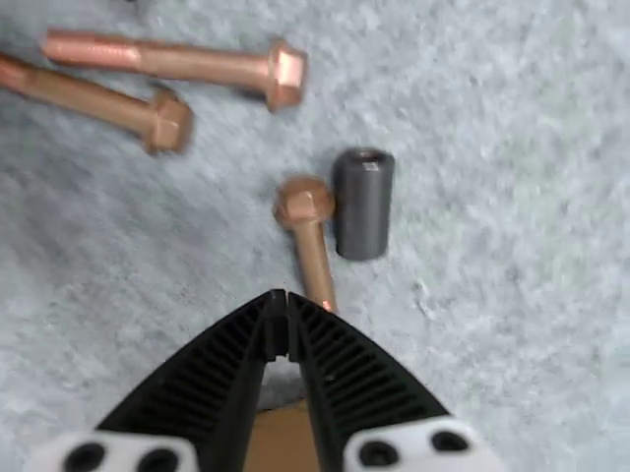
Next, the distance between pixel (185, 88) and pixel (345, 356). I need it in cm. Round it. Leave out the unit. 9
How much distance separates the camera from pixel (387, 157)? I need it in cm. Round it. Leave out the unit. 14
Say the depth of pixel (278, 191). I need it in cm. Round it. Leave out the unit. 16
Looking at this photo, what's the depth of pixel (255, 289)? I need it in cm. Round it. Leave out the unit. 18
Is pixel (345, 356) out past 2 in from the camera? Yes
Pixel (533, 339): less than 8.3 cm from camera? No
